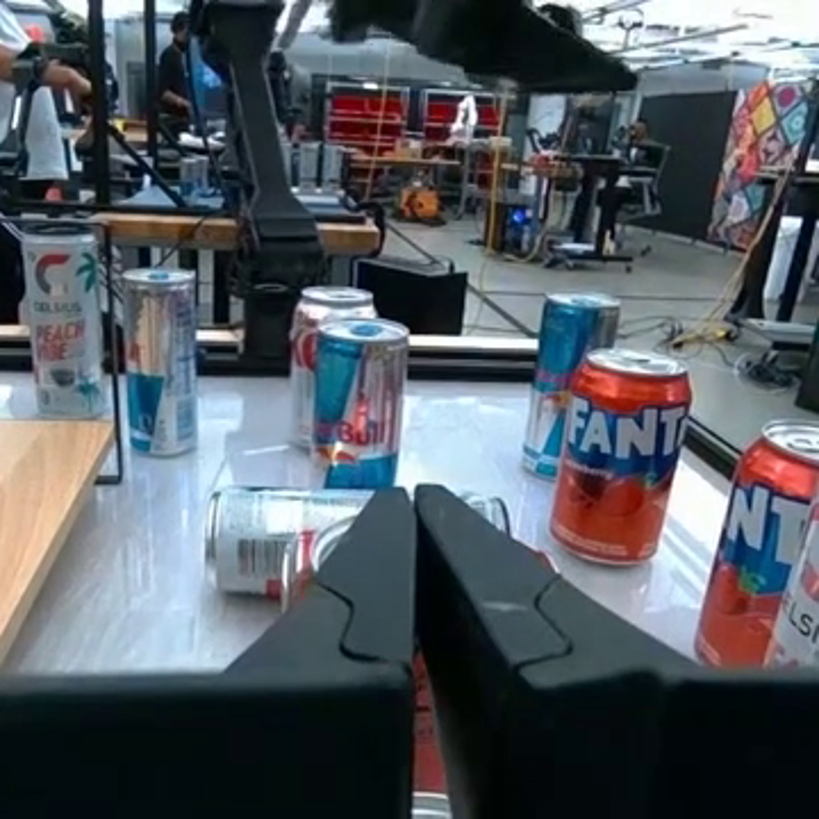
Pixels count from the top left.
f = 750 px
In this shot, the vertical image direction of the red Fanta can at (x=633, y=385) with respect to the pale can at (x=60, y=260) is down.
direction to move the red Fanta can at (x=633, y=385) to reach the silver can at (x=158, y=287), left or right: left
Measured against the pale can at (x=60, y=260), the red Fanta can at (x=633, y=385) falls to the right in the image.
